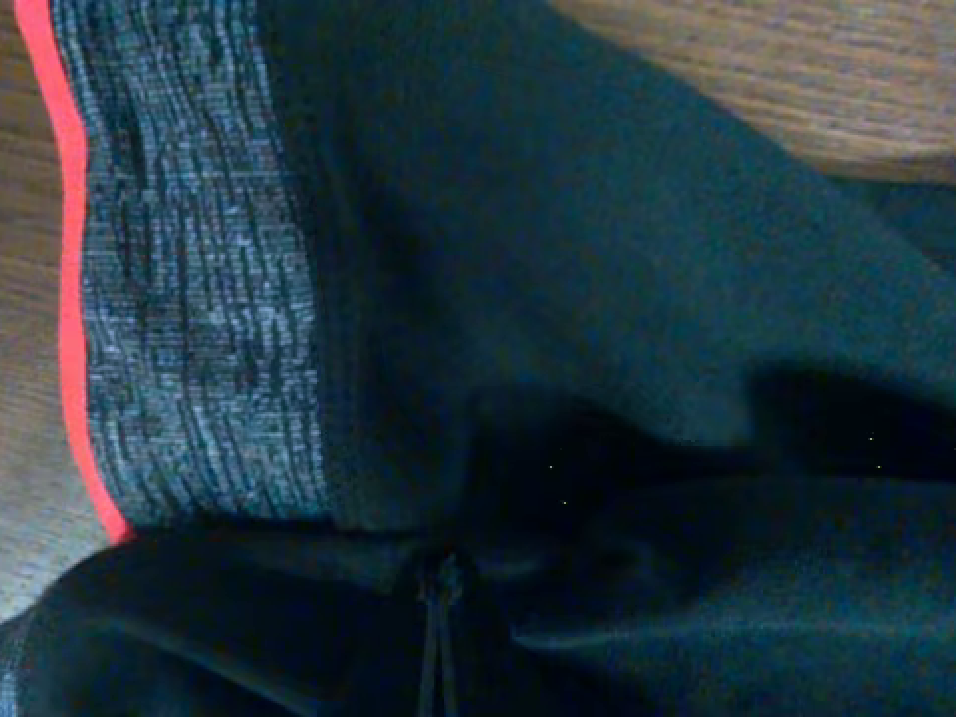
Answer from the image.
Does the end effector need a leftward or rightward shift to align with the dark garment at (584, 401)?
right

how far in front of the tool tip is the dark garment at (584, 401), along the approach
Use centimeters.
2.5 centimeters

